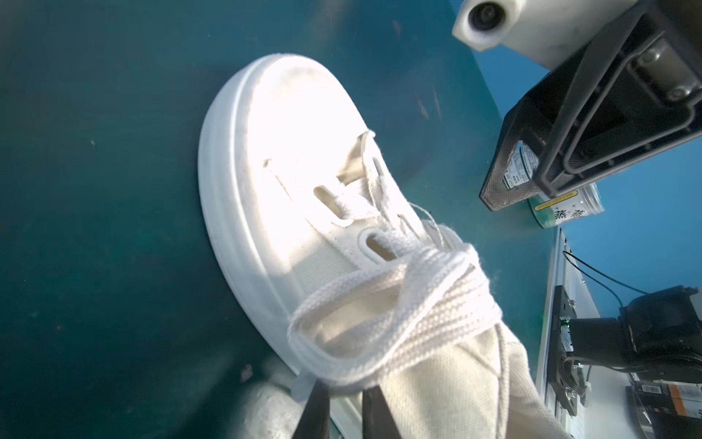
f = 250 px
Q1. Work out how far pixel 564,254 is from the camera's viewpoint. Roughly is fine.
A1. 517mm

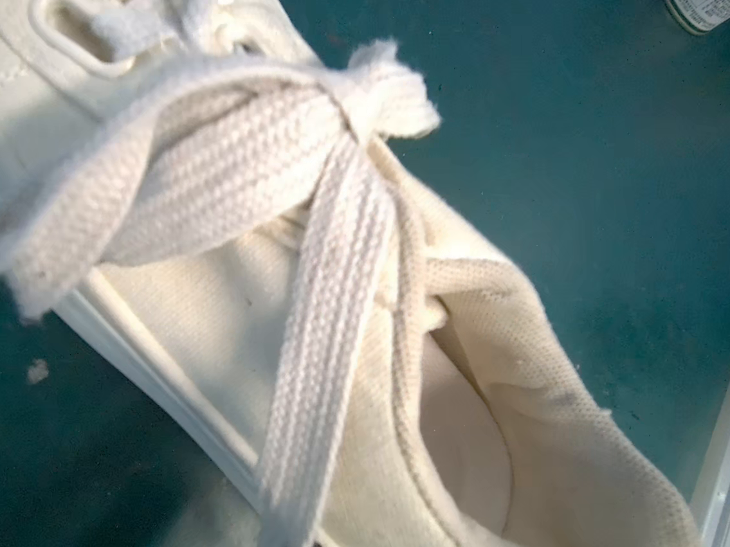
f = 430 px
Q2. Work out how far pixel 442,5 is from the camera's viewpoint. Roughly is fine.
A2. 230mm

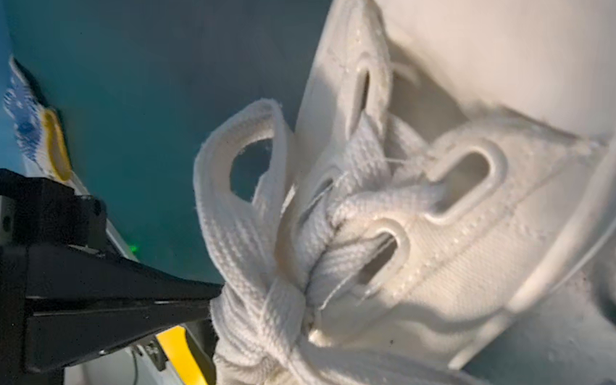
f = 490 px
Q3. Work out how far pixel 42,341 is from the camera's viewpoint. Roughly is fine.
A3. 181mm

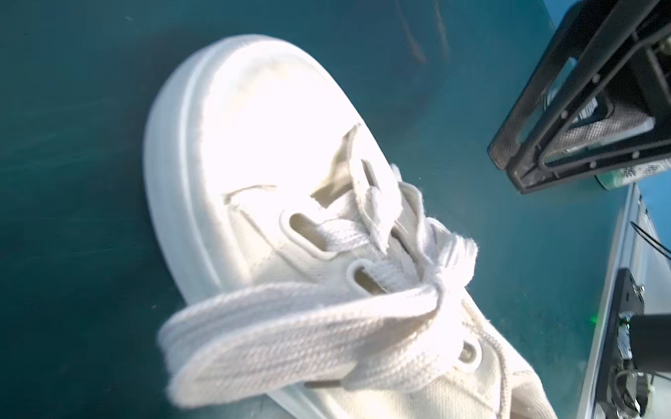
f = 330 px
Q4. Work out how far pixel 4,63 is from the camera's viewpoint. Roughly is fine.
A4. 133mm

